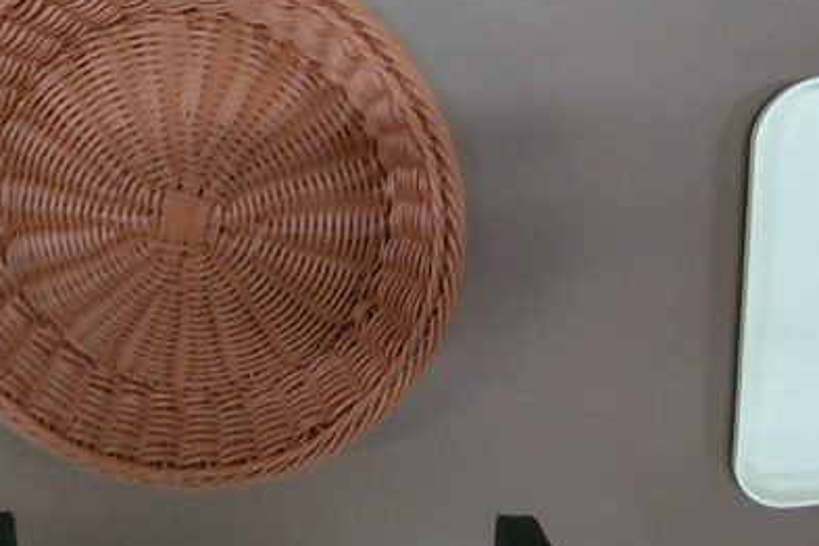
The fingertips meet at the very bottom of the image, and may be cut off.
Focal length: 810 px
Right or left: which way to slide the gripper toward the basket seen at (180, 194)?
Left.
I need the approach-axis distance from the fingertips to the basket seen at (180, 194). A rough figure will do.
12 inches.
